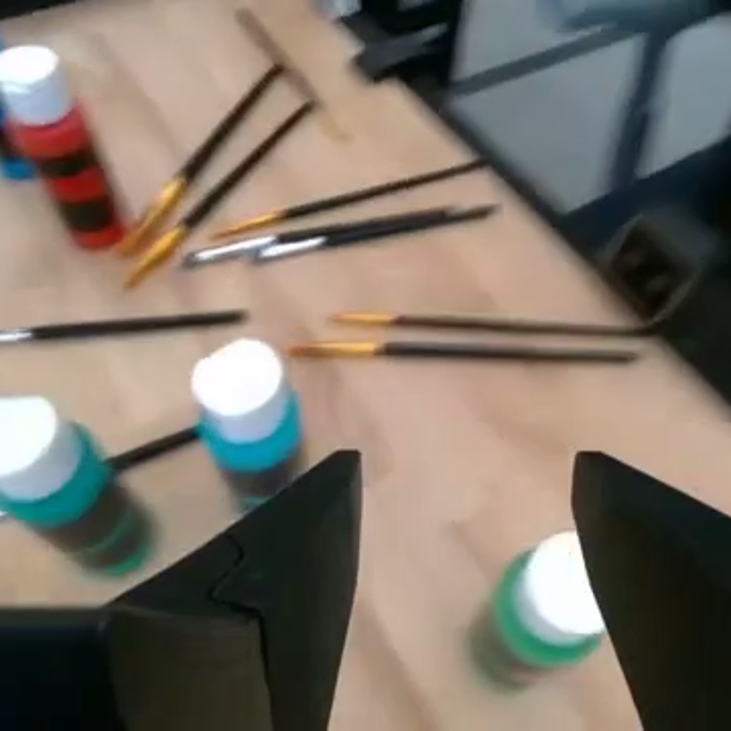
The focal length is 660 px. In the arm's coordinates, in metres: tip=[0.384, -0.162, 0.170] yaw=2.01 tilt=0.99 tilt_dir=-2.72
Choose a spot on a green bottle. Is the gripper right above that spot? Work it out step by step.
Green bottle: pixel (539, 608)
Where the gripper would land: (428, 693)
Gap right in the picture ~ 0.024 m
Gap up in the picture ~ 0.002 m
Picture right, in the arm's axes = (cos(yaw), sin(yaw)) = (cos(2.01), sin(2.01)) = (-0.425, 0.905)
Picture up, in the arm's axes = (-sin(yaw), cos(yaw)) = (-0.905, -0.425)
Move = gap right * picture right + gap up * picture up = 0.024 * (-0.425, 0.905) + 0.002 * (-0.905, -0.425) = (-0.012, 0.021) m
New position = tip + move = (0.384, -0.162) + (-0.012, 0.021) = (0.372, -0.141) m
Distance to move = sqrt((-0.012)**2 + 0.021**2) = 0.024 m
Lined up (within 0.02 m)? 0.024 >= 0.02, so no
